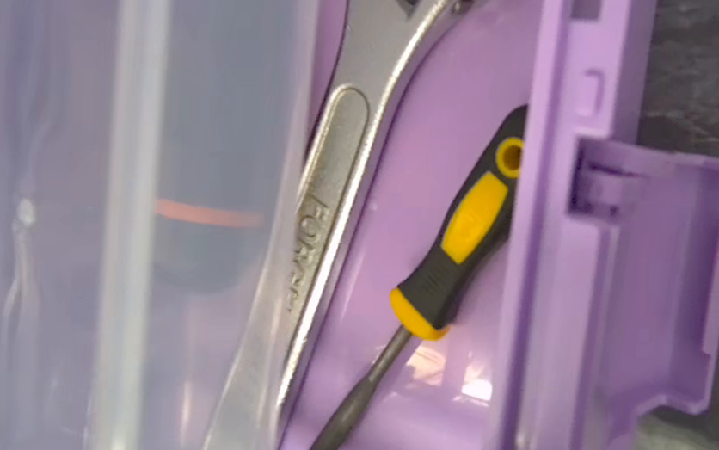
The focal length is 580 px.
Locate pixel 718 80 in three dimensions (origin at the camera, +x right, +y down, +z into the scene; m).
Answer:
(0.076, -0.029, 0.111)

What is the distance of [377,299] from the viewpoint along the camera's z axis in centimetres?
15.6

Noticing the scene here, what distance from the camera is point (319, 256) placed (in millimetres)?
156

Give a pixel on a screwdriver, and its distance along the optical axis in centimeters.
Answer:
(461, 238), 13.2 centimeters

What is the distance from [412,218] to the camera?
147 mm

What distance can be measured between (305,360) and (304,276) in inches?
0.91

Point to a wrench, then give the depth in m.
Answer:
(400, 41), 0.135 m

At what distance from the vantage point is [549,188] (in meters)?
0.073

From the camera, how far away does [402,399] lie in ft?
0.498

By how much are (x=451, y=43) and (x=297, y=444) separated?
11.2 centimetres

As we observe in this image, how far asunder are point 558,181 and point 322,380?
0.111 metres

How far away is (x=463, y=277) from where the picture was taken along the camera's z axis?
13.4cm

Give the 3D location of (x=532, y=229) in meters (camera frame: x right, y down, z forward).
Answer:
(0.023, 0.000, 0.073)

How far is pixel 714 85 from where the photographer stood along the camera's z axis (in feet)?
0.365

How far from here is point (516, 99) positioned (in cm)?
12.7
